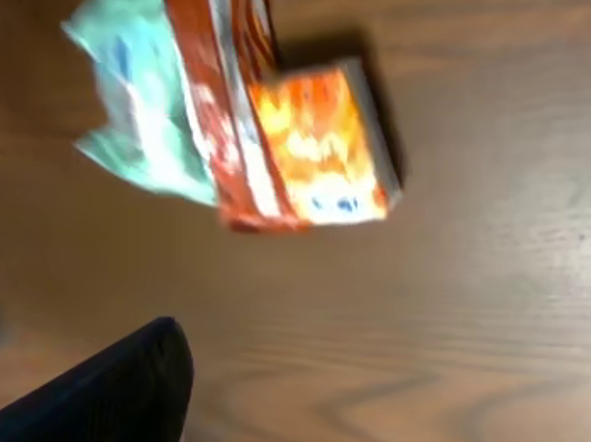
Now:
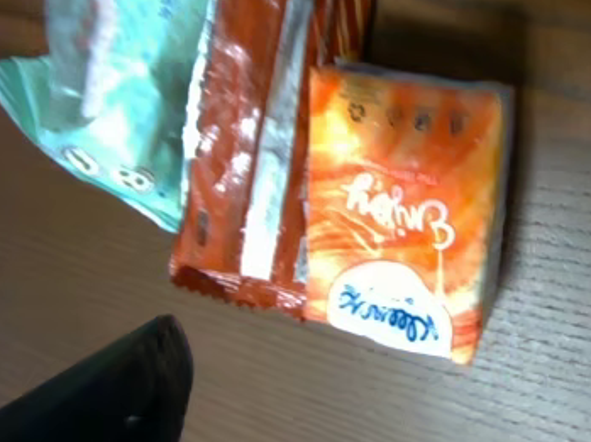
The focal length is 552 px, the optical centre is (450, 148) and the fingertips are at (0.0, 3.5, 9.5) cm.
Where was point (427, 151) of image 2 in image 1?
[315, 110]
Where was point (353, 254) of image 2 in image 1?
[306, 178]
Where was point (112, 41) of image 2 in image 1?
[142, 108]
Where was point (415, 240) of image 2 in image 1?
[331, 159]
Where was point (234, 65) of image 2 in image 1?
[206, 97]
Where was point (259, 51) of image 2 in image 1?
[216, 87]
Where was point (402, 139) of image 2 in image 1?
[302, 109]
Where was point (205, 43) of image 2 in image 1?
[188, 92]
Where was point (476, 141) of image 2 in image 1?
[337, 95]
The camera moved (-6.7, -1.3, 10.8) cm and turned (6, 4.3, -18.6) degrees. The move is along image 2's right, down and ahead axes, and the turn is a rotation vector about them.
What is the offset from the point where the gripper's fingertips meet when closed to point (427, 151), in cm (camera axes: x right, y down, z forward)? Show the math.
In image 1: (315, 110)
Lens distortion: small
With the camera's turn undone = (315, 110) rotated by (-6, -4.3, 18.6) degrees = (282, 118)
Disparity in x = 282 − 427 = -145 px
Pixels from centre = 282 − 450 = -168 px
Depth = (focal length × move right − pixels from centre × move ahead) ÷ disparity = (552 × (-6.7) − (-168) × 10.8) ÷ (-145) = (-3698.4 − (-1814.4)) ÷ (-145) = -1884 ÷ (-145) = 13.0 cm
Right of the camera = (x − centre x) × depth ÷ focal length = (427 − 450) × 13.0 ÷ 552 = -0.5 cm
Down from the camera = (y − centre y) × depth ÷ focal length = (151 − 148) × 13.0 ÷ 552 = 0.1 cm
From the fingertips = (right, down, depth) − fingertips = (-0.5, 0.1, 13.0) − (0.0, 3.5, 9.5) = (-0.5, -3.4, 3.5) cm
Would the fingertips close on that exact spot? no
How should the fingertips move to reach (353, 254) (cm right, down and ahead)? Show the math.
In image 1: (306, 178)
Lens distortion: small
With the camera's turn undone = (306, 178) rotated by (-6, -4.3, 18.6) degrees = (249, 181)
Disparity in x = 249 − 353 = -104 px
Pixels from centre = 249 − 450 = -201 px
Depth = (focal length × move right − pixels from centre × move ahead) ÷ disparity = (552 × (-6.7) − (-201) × 10.8) ÷ (-104) = (-3698.4 − (-2170.8)) ÷ (-104) = -1527.6 ÷ (-104) = 14.7 cm
Right of the camera = (x − centre x) × depth ÷ focal length = (353 − 450) × 14.7 ÷ 552 = -2.6 cm
Down from the camera = (y − centre y) × depth ÷ focal length = (254 − 148) × 14.7 ÷ 552 = 2.8 cm
From the fingertips = (right, down, depth) − fingertips = (-2.6, 2.8, 14.7) − (0.0, 3.5, 9.5) = (-2.6, -0.7, 5.2) cm
Would the fingertips close on that exact spot? no
